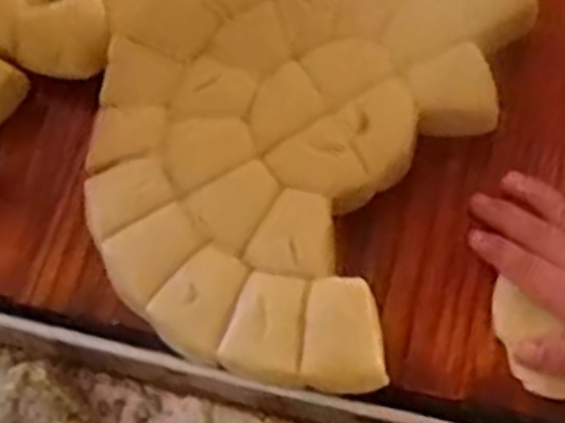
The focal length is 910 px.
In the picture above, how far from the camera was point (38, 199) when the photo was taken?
2.142 ft

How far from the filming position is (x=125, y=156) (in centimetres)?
58.6

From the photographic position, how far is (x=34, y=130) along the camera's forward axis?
677mm

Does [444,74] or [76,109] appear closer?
[444,74]

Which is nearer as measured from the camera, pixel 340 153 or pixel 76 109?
pixel 340 153

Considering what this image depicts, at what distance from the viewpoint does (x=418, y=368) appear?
1.805 feet

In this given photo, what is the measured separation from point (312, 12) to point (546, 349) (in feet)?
0.88

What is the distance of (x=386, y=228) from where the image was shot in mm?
598

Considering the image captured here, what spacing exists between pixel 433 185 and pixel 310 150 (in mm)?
92

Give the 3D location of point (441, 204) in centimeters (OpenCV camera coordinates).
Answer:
(10.6, -0.5, 60.3)

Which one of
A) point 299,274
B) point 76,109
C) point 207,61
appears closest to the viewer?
point 299,274

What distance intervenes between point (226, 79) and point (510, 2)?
0.20 metres

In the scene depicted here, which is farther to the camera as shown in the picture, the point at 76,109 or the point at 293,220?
the point at 76,109

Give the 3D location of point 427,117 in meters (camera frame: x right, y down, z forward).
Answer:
(0.095, -0.062, 0.597)

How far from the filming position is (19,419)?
1.810ft

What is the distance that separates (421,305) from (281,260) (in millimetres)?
96

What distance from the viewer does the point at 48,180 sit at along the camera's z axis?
2.161 feet

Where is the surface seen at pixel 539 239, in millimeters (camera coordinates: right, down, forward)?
(158, 17, 552)

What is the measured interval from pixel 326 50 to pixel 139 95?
12.7 cm

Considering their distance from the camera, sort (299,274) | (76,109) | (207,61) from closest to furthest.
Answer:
(299,274)
(207,61)
(76,109)

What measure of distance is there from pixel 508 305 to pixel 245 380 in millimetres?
166

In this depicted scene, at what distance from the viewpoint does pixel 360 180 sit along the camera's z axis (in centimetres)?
56.6

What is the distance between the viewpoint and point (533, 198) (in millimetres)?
569
